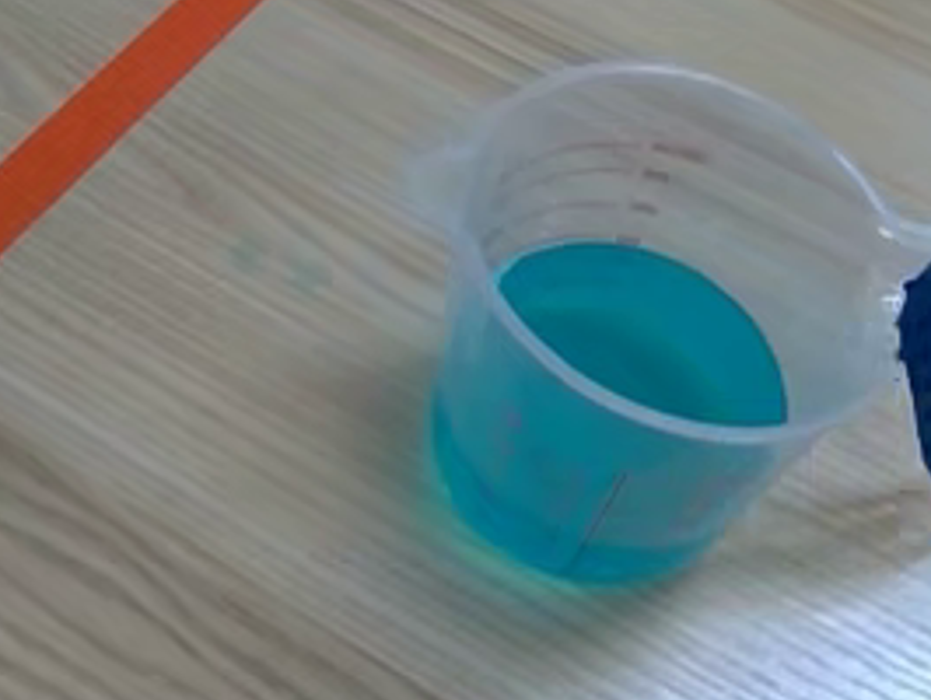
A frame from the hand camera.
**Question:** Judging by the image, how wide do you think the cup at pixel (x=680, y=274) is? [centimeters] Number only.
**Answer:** 11.0

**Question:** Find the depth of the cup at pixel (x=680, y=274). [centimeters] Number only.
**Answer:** 32.4

